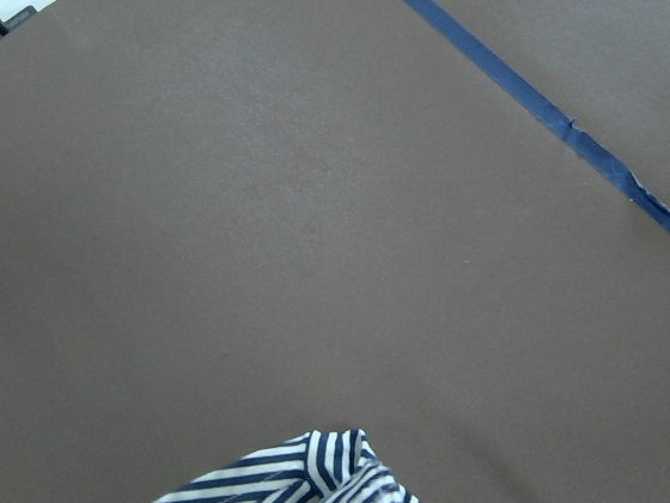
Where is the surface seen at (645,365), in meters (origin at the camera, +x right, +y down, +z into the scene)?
(0.121, 0.044, 0.212)

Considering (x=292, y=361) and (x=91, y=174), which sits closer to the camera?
(x=292, y=361)

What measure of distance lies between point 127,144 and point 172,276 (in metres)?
0.070

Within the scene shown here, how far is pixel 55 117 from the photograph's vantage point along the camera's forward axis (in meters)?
0.269

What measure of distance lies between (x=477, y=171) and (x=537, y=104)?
0.043 meters

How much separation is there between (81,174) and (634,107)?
0.830 ft

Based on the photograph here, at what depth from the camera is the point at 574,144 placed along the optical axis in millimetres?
241

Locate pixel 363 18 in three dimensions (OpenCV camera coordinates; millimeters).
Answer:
(14, -114, 270)

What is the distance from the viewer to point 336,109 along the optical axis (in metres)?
0.257

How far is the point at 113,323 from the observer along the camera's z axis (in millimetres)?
237

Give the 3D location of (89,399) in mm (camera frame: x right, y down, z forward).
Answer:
(-100, 60, 228)

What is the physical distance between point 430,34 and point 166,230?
0.154 m

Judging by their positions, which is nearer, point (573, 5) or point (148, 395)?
point (148, 395)

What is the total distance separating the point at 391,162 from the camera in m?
0.247

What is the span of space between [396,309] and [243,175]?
9.2cm

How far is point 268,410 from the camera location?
0.220 meters

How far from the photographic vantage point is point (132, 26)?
0.280 metres

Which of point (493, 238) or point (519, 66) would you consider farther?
point (519, 66)

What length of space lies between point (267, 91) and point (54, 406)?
0.543ft

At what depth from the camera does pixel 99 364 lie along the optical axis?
23.2 centimetres

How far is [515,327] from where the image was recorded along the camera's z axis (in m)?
0.221
